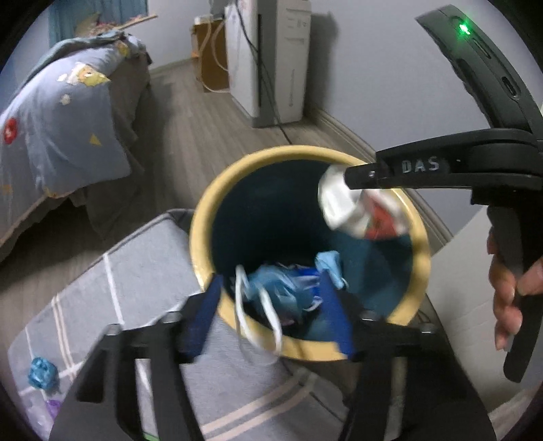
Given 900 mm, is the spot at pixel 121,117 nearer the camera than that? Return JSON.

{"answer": true}

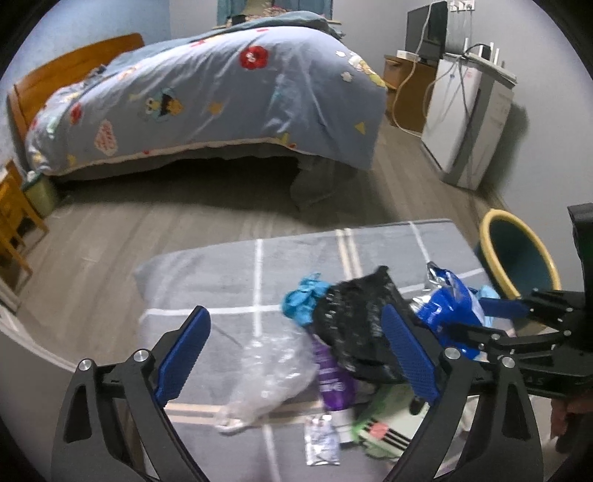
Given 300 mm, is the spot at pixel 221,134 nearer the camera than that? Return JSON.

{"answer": false}

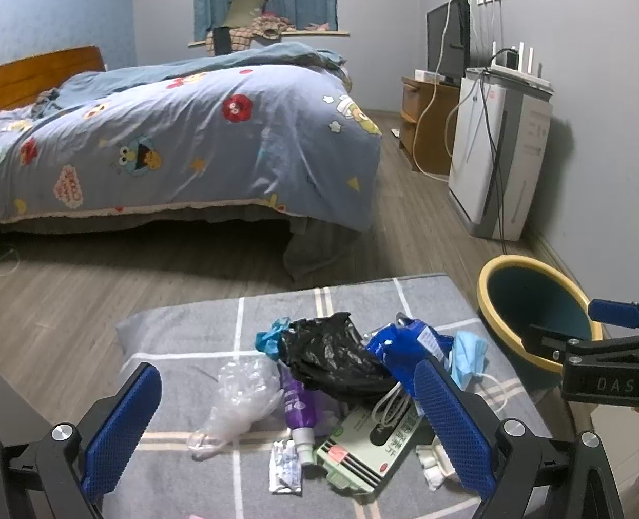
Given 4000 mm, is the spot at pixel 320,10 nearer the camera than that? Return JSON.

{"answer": true}

